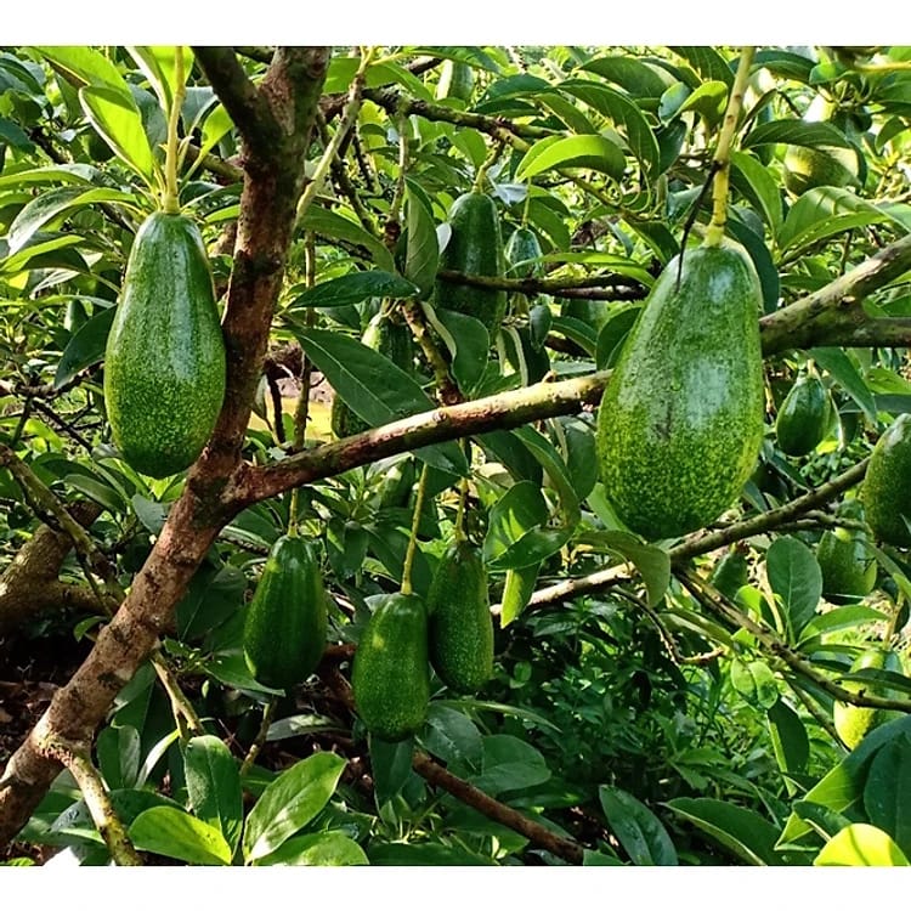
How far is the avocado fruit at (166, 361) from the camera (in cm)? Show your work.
Edges: (166, 212), (164, 478)
Real size ~ 18.9 cm
Size in the image = sqrt((166 - 164)**2 + (478 - 212)**2) = 266 px
Focal length ~ 940 px
Depth = focal length * real size / size in the image = 940 * 18.9 / 266 = 66.8 cm
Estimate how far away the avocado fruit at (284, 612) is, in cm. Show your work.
Edges: (296, 535), (279, 688)
Real size ~ 16.4 cm
Size in the image = sqrt((296 - 279)**2 + (688 - 535)**2) = 154 px
Depth = focal length * real size / size in the image = 940 * 16.4 / 154 = 100.1 cm
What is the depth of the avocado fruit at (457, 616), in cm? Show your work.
Edges: (459, 541), (467, 692)
Real size ~ 16.0 cm
Size in the image = sqrt((467 - 459)**2 + (692 - 541)**2) = 151 px
Depth = focal length * real size / size in the image = 940 * 16.0 / 151 = 99.6 cm
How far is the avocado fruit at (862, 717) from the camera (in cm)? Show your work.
Edges: (880, 651), (842, 744)
Real size ~ 11.6 cm
Size in the image = sqrt((880 - 842)**2 + (744 - 651)**2) = 100 px
Depth = focal length * real size / size in the image = 940 * 11.6 / 100 = 109.0 cm
